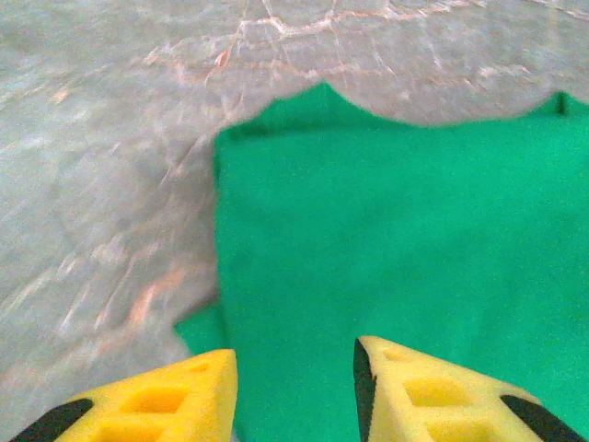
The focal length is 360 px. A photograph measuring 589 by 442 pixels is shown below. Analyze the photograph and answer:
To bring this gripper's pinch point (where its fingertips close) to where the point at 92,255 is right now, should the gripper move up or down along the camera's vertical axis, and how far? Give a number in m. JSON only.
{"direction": "up", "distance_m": 0.020}

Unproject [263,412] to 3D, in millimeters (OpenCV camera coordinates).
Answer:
(-12, 89, 168)

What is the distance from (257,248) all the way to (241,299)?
0.96 inches

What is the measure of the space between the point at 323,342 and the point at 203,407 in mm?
115

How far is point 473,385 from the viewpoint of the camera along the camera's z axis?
6.6 centimetres

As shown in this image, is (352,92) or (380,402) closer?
(380,402)

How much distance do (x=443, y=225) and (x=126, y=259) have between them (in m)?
0.151

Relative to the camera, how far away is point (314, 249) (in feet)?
0.548

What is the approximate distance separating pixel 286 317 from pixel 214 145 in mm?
85

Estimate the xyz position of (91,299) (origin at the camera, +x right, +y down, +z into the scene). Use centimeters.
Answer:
(-8.8, 3.4, 15.9)

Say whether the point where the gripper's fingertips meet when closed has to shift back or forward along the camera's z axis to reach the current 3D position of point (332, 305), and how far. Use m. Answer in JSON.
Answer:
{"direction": "forward", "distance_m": 0.078}

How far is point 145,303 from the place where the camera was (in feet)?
0.545

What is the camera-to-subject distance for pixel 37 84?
0.464 ft

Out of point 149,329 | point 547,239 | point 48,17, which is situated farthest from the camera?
point 547,239

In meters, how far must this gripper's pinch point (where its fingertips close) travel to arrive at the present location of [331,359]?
0.087

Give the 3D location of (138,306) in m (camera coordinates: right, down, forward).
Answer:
(-0.070, 0.039, 0.165)

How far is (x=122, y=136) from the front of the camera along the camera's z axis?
0.502ft

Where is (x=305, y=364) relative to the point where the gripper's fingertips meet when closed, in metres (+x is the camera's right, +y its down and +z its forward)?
(0.006, 0.032, 0.077)

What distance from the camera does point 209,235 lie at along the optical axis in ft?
0.558

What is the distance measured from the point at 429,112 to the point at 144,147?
14.7 cm

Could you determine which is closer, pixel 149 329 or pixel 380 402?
pixel 380 402

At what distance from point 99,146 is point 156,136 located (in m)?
0.023

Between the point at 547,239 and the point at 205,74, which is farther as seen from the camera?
the point at 547,239

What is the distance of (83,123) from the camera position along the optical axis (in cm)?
14.8

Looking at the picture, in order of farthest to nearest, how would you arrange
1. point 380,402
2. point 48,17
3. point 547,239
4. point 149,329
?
point 547,239 → point 149,329 → point 48,17 → point 380,402

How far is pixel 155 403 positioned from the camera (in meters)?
0.072

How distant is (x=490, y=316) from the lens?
0.189 meters
